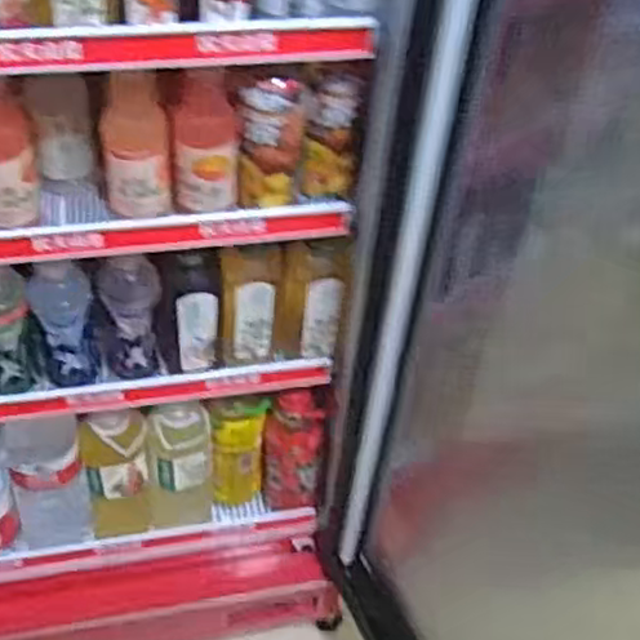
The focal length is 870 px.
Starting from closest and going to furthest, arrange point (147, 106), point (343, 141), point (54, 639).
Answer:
point (147, 106) < point (343, 141) < point (54, 639)

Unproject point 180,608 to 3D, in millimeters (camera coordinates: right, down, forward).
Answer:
(-229, 469, 1441)

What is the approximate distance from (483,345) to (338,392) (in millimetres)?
234

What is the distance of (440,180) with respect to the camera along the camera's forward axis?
81.8 cm

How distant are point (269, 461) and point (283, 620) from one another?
35.6 centimetres

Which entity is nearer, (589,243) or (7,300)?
(7,300)

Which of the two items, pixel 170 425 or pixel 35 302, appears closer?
pixel 35 302

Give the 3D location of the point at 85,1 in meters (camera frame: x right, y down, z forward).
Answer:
(-0.202, -0.274, 0.725)

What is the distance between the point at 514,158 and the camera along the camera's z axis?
110.8 centimetres

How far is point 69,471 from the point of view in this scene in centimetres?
120.5

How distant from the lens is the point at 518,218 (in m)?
1.158

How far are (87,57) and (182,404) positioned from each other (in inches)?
21.86

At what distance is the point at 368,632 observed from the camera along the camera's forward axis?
1356 millimetres

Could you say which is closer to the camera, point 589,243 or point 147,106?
point 147,106

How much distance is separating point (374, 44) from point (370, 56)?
1.4cm

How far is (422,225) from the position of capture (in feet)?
2.794

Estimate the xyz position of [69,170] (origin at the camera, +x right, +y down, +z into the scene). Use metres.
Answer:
(-0.279, -0.166, 0.946)

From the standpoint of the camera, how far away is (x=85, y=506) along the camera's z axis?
127.5cm

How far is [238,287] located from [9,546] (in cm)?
58.0

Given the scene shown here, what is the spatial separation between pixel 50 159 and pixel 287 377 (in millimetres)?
420

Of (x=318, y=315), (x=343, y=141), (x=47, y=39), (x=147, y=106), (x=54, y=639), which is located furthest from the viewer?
(x=54, y=639)

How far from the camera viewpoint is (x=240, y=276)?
1.035 metres

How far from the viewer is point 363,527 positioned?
4.196ft
